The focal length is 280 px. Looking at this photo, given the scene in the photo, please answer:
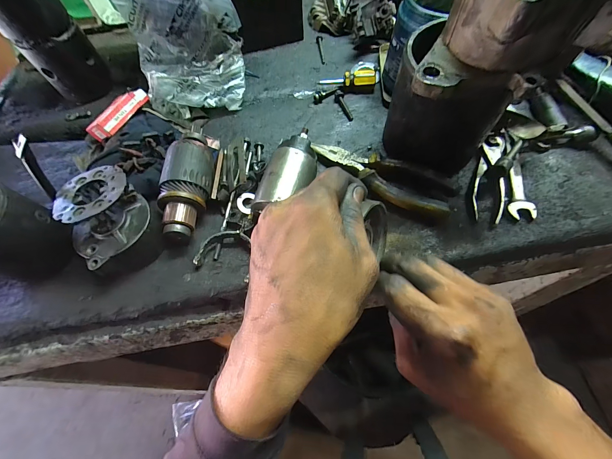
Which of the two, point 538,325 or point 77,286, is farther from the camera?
point 538,325

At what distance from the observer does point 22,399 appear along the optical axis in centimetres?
102.0

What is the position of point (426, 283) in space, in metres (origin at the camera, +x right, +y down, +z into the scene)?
(0.081, 0.037, 0.188)

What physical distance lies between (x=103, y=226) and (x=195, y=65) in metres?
0.232

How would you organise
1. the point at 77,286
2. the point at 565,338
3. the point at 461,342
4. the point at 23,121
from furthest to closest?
the point at 565,338
the point at 23,121
the point at 77,286
the point at 461,342

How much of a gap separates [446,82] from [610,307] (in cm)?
118.2

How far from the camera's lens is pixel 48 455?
0.928 metres

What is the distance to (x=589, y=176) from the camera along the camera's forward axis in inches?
12.09

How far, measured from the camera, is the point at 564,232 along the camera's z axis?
280 mm

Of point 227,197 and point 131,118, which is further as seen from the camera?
point 131,118

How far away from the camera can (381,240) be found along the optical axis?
0.272m

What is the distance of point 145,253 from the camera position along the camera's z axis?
29.3 cm

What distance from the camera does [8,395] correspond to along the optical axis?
1.011m

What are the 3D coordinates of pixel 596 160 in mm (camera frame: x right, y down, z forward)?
(330, -78, 318)

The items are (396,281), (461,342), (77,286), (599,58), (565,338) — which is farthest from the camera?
(565,338)

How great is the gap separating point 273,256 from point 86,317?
0.811 ft

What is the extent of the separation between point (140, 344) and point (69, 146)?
301 mm

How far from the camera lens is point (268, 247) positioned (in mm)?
161

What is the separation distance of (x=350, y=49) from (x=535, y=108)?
10.83 inches

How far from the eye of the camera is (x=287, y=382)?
14.1 cm

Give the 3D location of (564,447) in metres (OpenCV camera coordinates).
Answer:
(0.151, 0.128, 0.165)

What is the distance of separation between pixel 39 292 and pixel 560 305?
1456 millimetres

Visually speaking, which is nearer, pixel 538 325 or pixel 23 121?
pixel 23 121
